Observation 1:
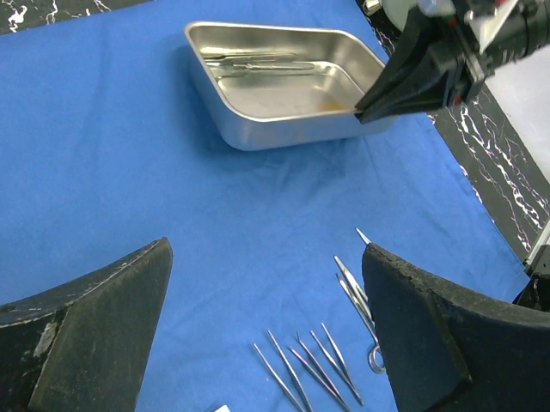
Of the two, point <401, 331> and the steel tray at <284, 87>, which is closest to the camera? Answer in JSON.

{"result": "point <401, 331>"}

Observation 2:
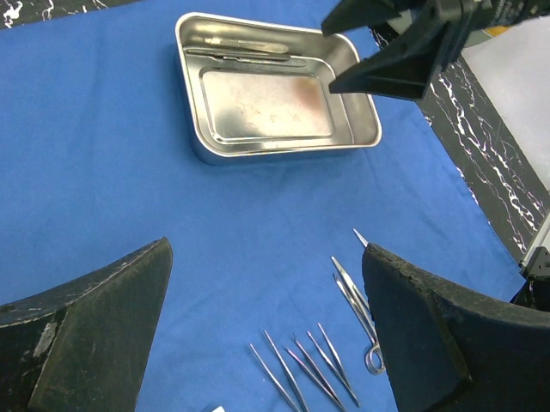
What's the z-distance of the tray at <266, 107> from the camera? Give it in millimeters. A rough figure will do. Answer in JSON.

{"result_mm": 408}

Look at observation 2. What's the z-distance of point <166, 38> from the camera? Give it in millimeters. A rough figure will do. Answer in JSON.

{"result_mm": 369}

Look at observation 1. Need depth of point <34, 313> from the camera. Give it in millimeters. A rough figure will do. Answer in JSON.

{"result_mm": 70}

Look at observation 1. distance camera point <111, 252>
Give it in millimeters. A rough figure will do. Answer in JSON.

{"result_mm": 295}

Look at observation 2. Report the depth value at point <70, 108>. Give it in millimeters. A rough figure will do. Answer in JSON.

{"result_mm": 307}

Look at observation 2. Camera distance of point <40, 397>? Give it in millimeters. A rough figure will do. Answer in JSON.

{"result_mm": 69}

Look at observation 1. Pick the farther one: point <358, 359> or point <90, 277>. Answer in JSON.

{"result": "point <358, 359>"}

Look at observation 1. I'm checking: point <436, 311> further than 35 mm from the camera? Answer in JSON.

{"result": true}

